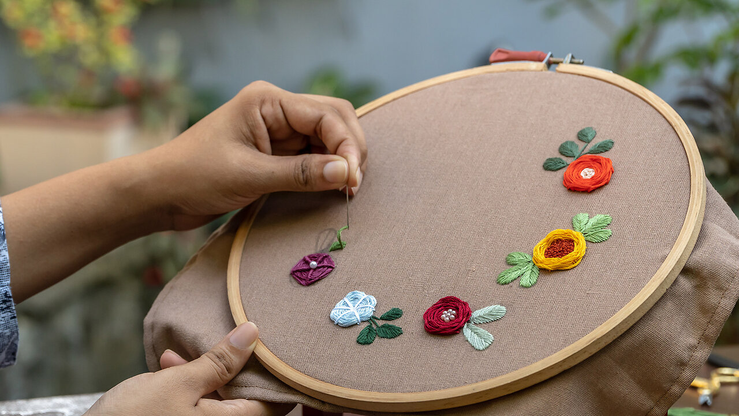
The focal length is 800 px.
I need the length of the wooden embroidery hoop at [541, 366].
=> around 0.260 metres
